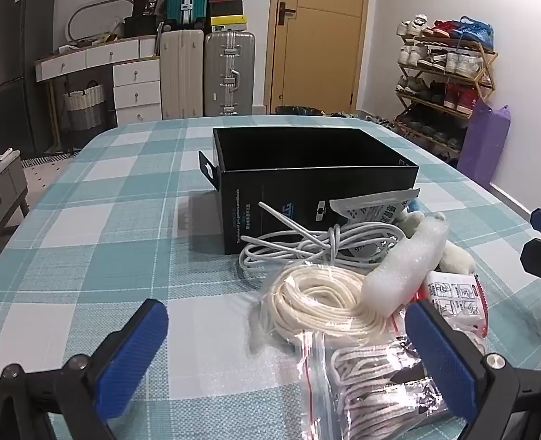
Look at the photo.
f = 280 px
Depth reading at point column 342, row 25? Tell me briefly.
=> It's roughly 2.12 m from the lens.
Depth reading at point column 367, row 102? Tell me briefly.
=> It's roughly 2.52 m from the lens.
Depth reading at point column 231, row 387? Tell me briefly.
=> It's roughly 0.14 m from the lens.
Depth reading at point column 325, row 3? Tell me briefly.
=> It's roughly 1.97 m from the lens.
